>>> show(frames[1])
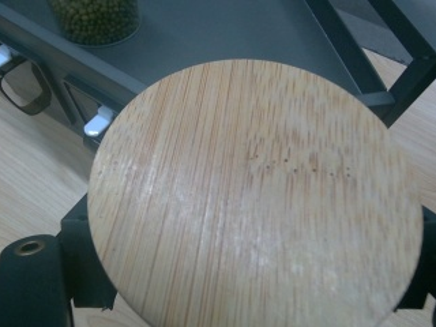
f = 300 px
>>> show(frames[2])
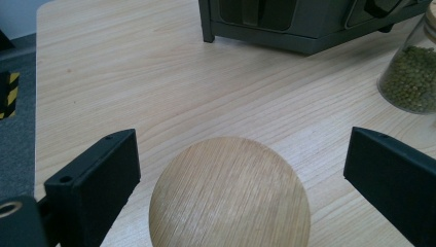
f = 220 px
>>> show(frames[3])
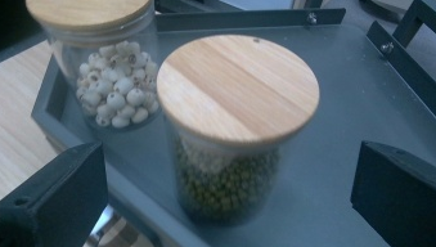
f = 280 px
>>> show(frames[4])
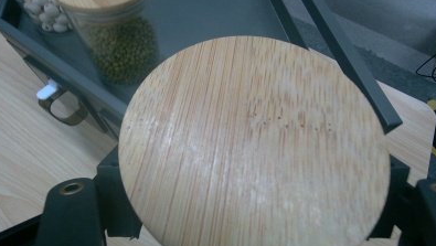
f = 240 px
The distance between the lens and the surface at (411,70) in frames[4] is one hundred twenty-seven centimetres.
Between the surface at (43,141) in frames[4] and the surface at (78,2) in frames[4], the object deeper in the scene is the surface at (43,141) in frames[4].
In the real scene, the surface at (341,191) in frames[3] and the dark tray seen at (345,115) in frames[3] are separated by six centimetres, point to point.
